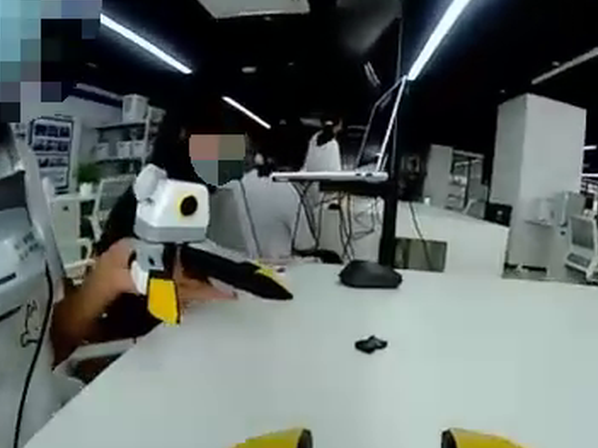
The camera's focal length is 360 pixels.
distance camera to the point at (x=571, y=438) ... 0.167 metres
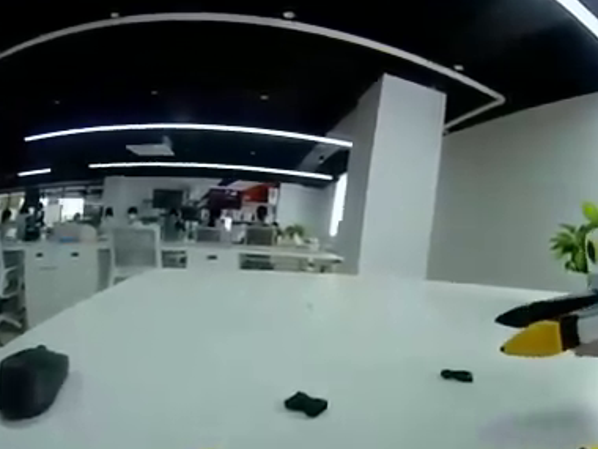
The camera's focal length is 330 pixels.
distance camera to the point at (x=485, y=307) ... 0.723 metres
